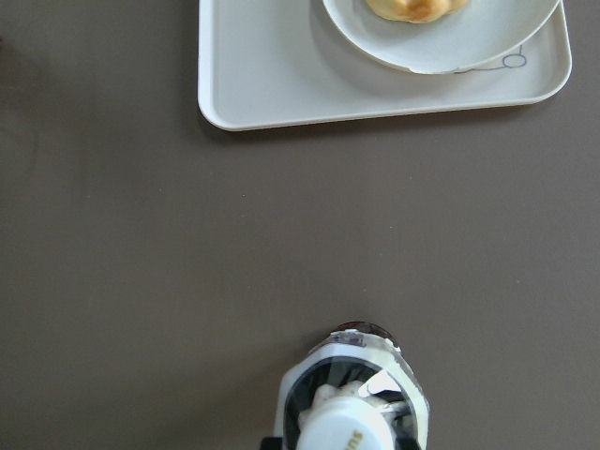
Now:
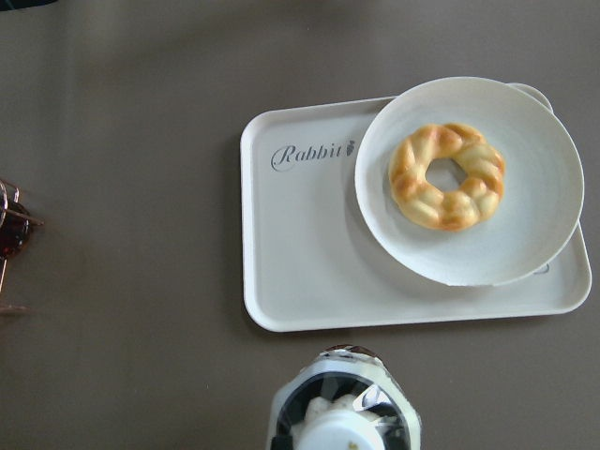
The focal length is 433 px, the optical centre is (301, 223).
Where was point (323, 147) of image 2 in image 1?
out of view
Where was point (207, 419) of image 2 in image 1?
[159, 221]
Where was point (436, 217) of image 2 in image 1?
[403, 2]
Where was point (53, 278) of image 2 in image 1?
[9, 93]
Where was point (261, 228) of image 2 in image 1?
[220, 33]
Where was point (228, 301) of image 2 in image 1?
[183, 107]
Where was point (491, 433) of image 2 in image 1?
[451, 227]
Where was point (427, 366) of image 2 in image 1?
[387, 163]
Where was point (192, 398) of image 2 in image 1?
[145, 202]
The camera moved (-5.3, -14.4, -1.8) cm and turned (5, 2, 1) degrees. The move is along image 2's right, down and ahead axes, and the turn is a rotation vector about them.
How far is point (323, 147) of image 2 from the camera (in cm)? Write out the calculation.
In image 1: out of view, so can't triangulate
Depth ~ 44.4 cm
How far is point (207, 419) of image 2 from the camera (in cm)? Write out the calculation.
In image 1: (159, 221)
Lens distortion: small
Without the rotation = (159, 221) rotated by (-5, -2, -1) degrees = (142, 262)
Disparity in y = 262 - 419 = -157 px
Pixels from centre = 262 - 223 = 39 px
Depth = (focal length * move down - pixels from centre * move ahead) / disparity = (433 * (-14.4) - 39 * (-1.8)) / (-157) = (-6235.2 - (-70.2)) / (-157) = -6165 / (-157) = 39.3 cm
